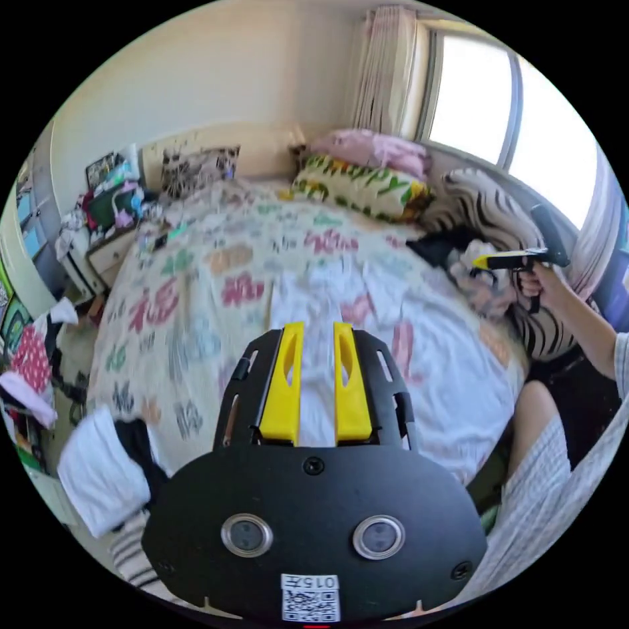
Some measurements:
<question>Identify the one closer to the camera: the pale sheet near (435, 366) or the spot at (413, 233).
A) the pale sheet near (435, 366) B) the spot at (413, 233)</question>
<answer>A) the pale sheet near (435, 366)</answer>
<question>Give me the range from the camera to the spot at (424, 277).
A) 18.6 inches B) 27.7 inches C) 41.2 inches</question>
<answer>B) 27.7 inches</answer>
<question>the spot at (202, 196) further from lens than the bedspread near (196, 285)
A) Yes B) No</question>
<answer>A) Yes</answer>
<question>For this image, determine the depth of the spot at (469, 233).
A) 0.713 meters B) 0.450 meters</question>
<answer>A) 0.713 meters</answer>
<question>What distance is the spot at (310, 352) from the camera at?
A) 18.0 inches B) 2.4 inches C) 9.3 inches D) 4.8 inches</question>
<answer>A) 18.0 inches</answer>
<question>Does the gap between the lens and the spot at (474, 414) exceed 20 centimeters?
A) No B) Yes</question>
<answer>B) Yes</answer>
